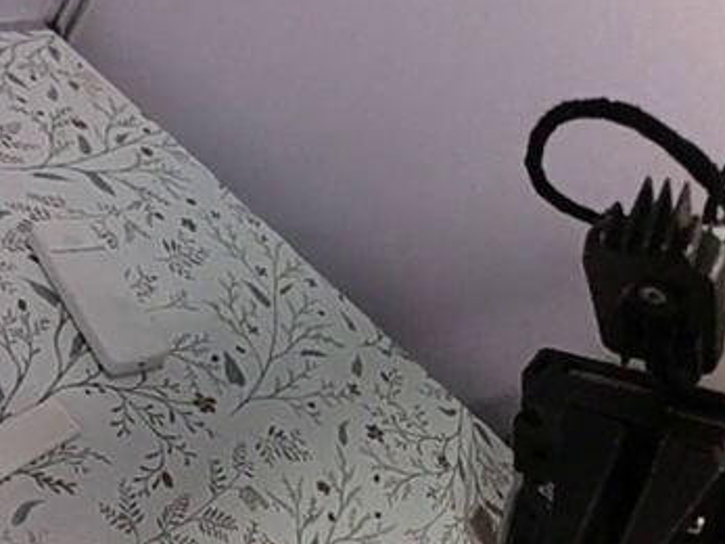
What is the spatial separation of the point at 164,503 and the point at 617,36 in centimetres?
55.5

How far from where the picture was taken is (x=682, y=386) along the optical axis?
0.209 m

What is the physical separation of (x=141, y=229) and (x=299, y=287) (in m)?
0.166

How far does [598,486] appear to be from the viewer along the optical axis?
0.633 feet

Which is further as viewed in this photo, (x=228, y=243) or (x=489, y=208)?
(x=489, y=208)

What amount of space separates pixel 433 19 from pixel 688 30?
24.7 centimetres

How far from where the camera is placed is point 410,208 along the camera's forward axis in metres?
0.735

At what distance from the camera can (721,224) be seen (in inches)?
6.26

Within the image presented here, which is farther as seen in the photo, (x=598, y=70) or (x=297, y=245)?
(x=297, y=245)

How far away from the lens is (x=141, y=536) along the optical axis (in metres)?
0.369

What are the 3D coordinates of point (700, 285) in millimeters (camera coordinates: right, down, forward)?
(81, 2, 158)

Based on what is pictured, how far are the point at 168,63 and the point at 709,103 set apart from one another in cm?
58.0

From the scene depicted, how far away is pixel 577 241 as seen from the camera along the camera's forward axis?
2.261 feet

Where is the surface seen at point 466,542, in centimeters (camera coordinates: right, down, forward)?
(8.5, 22.0, 54.8)

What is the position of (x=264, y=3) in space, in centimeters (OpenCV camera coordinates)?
(-10.5, -28.8, 72.5)

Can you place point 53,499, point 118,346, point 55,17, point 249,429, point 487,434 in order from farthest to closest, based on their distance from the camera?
point 55,17
point 487,434
point 249,429
point 118,346
point 53,499

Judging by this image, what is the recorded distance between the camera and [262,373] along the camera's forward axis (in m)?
0.547

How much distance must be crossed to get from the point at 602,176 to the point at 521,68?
0.131 m

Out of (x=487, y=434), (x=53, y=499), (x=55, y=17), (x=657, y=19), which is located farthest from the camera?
(x=55, y=17)

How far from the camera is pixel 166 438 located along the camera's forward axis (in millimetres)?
436

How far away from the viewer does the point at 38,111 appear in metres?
0.607

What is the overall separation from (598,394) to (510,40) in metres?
0.513

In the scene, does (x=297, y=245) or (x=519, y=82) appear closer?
(x=519, y=82)
